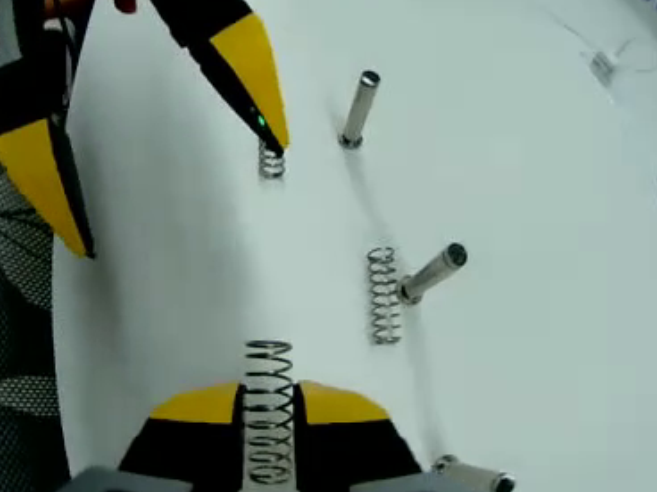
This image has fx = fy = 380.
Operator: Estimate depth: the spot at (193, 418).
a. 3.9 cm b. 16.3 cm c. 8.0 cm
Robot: c
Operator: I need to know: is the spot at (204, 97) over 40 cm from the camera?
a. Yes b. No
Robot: b
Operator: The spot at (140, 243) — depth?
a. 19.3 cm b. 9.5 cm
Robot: a
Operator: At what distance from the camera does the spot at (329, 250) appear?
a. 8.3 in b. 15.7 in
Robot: a
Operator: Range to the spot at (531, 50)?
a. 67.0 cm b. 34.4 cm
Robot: b
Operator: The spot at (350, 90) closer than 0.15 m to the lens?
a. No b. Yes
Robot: a
